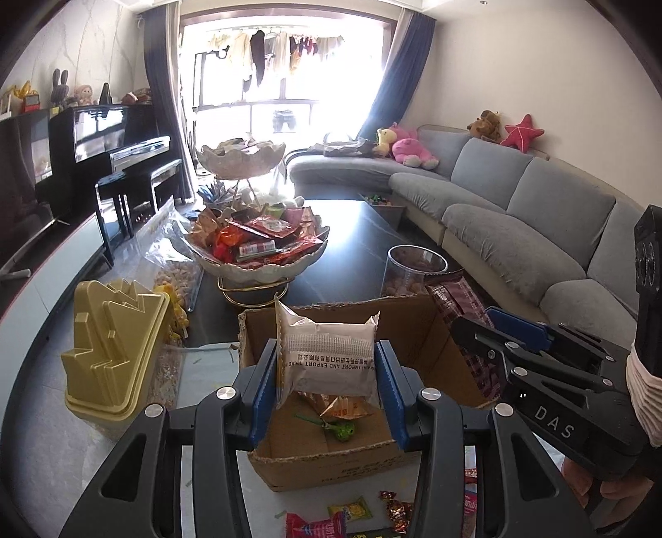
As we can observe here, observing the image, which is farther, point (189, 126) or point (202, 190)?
point (189, 126)

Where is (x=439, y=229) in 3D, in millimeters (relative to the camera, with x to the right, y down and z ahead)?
(620, -287, 1304)

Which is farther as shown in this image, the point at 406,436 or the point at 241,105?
the point at 241,105

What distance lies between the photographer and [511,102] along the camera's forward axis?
49.47 inches

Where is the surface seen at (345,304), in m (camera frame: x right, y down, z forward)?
(0.017, 0.023, 0.254)

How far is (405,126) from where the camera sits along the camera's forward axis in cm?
236.1

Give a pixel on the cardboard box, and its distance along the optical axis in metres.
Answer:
(331, 459), 0.134 metres

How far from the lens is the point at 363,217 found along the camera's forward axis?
0.880 meters

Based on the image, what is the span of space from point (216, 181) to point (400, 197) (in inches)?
50.67

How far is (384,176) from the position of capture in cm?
173.4

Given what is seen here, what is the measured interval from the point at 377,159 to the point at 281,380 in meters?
2.237

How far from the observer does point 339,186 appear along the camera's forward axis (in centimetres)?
178.1

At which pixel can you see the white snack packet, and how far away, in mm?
[327, 356], 103 mm

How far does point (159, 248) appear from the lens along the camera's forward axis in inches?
15.64

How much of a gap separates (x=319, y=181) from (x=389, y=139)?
1022 millimetres

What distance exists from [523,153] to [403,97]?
1518mm

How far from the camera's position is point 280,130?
3.471 meters

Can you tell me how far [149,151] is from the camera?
1.402 meters

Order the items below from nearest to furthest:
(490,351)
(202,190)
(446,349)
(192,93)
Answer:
(490,351) → (446,349) → (202,190) → (192,93)
